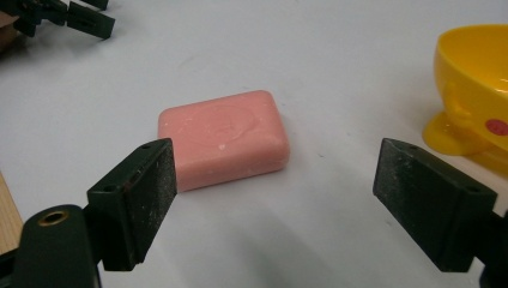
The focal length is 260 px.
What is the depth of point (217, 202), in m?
0.157
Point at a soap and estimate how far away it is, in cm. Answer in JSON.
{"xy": [227, 132], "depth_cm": 15.4}
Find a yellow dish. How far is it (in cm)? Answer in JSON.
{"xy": [467, 129], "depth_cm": 13.7}
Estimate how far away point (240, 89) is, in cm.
21.5
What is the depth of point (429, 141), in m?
0.165
